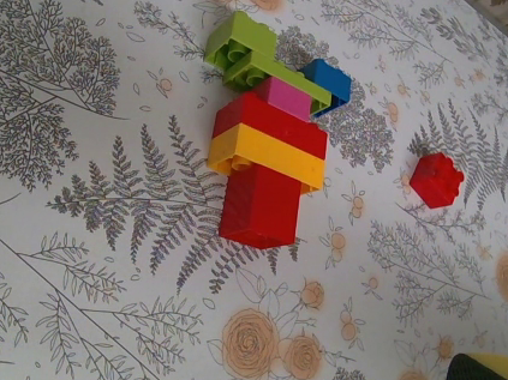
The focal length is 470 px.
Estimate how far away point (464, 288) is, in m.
0.386
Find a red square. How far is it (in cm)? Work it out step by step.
Position in the image: (261, 205)
Opposite edges: (255, 247), (268, 168)
Size in pixels = √((268 − 255)² + (247 − 168)²) = 80 px
True size ≈ 4.7 cm
Depth = focal length × true size ÷ size in pixels = 470 × 4.7 ÷ 80 = 27.6 cm
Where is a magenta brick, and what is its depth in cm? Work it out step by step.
Position in the image: (274, 91)
Opposite edges: (260, 84), (310, 110)
Size in pixels = √((310 − 260)² + (110 − 84)²) = 56 px
True size ≈ 3.5 cm
Depth = focal length × true size ÷ size in pixels = 470 × 3.5 ÷ 56 = 29.4 cm
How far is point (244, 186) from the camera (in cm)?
26.5
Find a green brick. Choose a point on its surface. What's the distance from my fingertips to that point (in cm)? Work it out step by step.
Where the fingertips would meet: at (217, 377), depth ≈ 9.4 cm
Green brick: at (240, 35), depth ≈ 27.2 cm
Forward = object depth − fingertip depth = 27.2 − 9.4 = 17.8 cm
Right of the fingertips ≈ 1.7 cm
Down from the fingertips ≈ -13.4 cm
Total distance = √(forward² + right² + down²) = √(17.8² + 1.7² + (-13.4)²) = 22.3 cm
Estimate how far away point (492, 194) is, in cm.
43.3
